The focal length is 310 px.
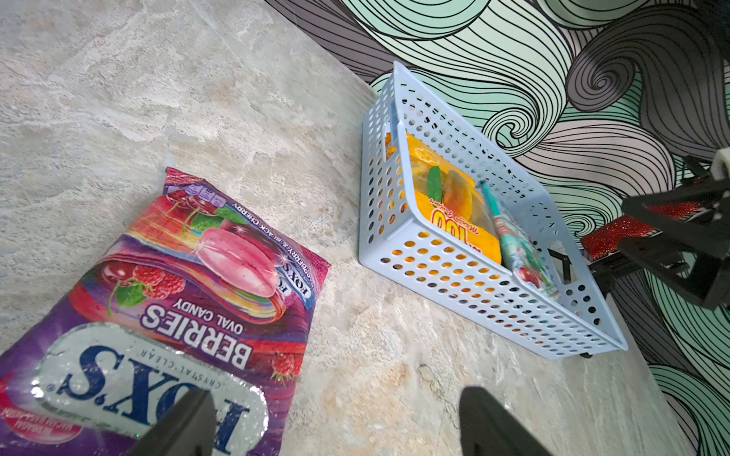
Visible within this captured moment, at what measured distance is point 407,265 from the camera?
29.0cm

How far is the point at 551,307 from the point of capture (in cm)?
33.6

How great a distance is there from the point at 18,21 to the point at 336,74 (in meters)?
0.347

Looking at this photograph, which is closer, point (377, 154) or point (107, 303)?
point (107, 303)

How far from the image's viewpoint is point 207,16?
335 millimetres

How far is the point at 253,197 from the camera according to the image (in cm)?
25.3

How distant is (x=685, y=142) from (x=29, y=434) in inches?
36.00

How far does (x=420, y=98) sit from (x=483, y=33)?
0.200 meters

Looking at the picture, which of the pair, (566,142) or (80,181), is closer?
(80,181)

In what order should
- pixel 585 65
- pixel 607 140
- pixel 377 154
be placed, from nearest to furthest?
1. pixel 377 154
2. pixel 585 65
3. pixel 607 140

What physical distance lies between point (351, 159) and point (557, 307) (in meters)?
0.262

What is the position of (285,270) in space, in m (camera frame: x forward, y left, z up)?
(0.201, 0.053, -0.026)

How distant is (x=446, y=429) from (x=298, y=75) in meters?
0.392

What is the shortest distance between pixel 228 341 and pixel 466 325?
278mm

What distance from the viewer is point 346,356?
23.7 cm

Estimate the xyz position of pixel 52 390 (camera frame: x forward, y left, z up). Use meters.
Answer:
(0.109, 0.119, -0.058)

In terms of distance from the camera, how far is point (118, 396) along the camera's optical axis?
0.120 meters

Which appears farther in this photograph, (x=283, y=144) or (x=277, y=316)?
(x=283, y=144)

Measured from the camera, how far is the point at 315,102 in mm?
389

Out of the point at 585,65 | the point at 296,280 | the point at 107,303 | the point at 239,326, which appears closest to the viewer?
the point at 107,303

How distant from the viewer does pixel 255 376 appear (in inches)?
6.13

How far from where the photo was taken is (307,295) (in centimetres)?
20.6

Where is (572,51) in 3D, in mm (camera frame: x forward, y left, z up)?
(537, -331, 268)
